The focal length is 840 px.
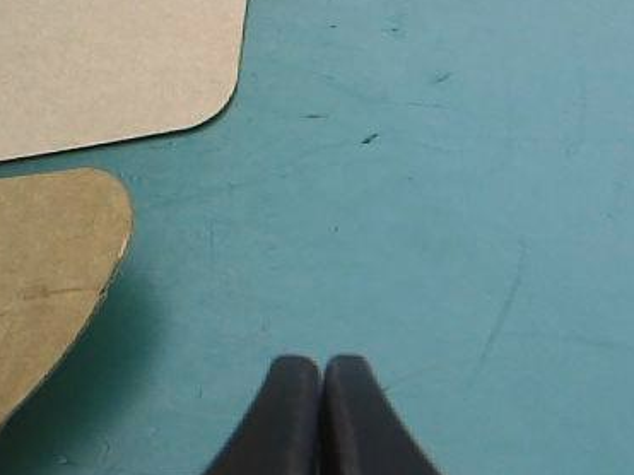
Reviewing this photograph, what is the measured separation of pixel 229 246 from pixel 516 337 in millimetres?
83

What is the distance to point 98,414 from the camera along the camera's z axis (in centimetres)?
21.5

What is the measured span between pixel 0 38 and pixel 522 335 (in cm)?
17.5

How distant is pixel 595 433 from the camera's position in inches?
8.89

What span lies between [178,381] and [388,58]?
118mm

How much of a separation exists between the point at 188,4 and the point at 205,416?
128mm

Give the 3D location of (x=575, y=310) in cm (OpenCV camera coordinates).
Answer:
(7.2, 2.0, 23.8)

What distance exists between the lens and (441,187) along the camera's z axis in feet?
0.813

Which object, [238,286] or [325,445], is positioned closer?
[325,445]

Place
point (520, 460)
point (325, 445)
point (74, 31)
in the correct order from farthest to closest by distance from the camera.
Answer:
point (74, 31)
point (520, 460)
point (325, 445)

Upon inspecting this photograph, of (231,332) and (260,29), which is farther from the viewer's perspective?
(260,29)

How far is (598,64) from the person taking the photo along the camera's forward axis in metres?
0.270

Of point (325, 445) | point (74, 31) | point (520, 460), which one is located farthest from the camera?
point (74, 31)

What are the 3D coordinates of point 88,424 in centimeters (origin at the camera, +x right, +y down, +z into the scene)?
(-5.7, 4.7, 21.4)

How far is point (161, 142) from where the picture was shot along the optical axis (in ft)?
0.803

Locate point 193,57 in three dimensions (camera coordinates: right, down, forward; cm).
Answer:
(-3.8, -5.5, 25.6)

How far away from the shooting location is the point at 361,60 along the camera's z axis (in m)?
0.262

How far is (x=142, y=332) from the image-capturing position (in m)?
0.224

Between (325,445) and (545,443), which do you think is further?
(545,443)

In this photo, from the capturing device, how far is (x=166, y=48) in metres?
0.257

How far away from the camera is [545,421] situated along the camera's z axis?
226 millimetres

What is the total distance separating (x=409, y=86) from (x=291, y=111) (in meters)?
0.038
